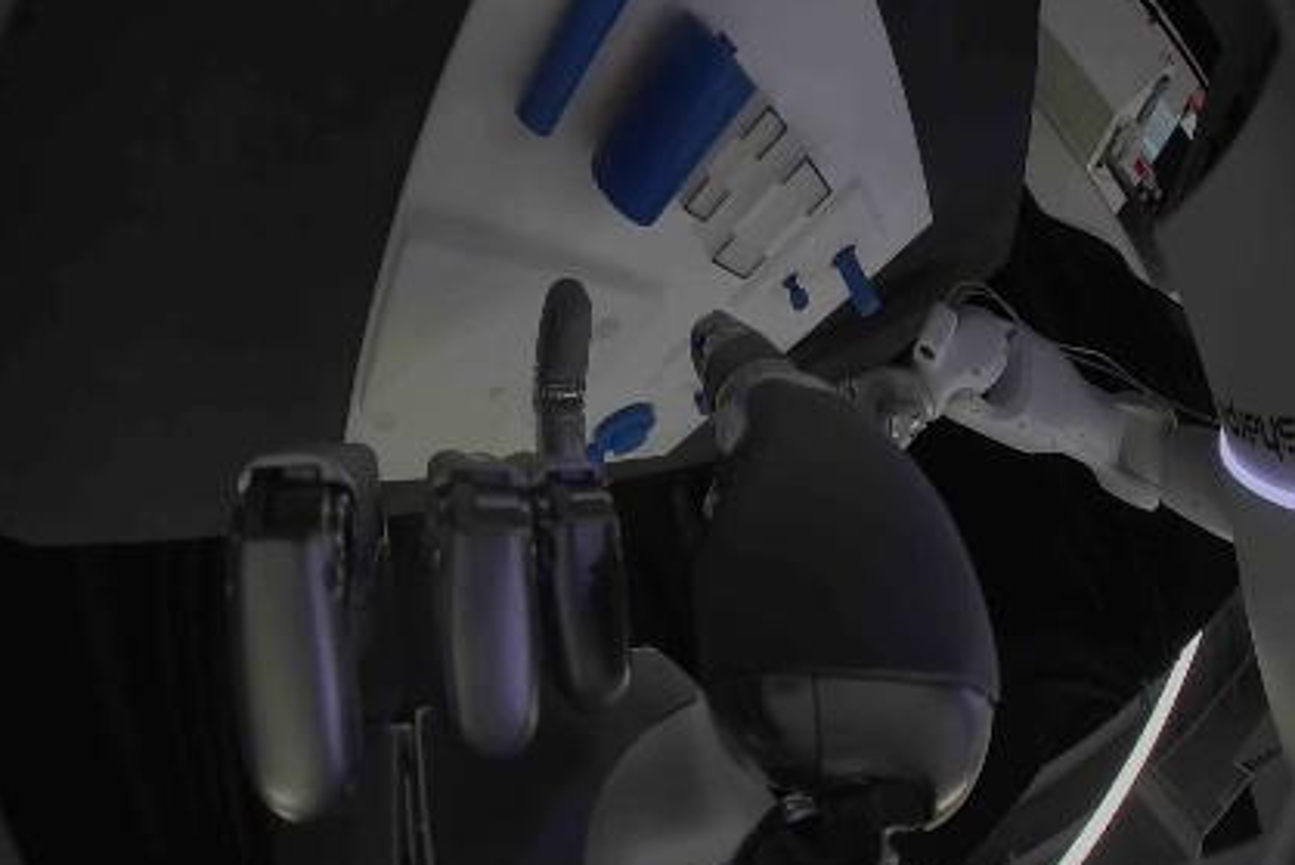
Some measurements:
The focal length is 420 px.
> How long would the large blue cylinder at [698, 85] be if I held it up to a ruler (cm)? A rough figure will do. Answer in a sentence.
I'd put the large blue cylinder at [698, 85] at 6 cm.
> How far away from the viewer does the large blue cylinder at [698, 85] sit (cm)? A rough figure will do. Tell me briefly.
Close to 12 cm.
> Quick check: width of the large blue cylinder at [698, 85] (cm)? A rough figure will do. Answer in a sentence.
I'd say 3 cm.
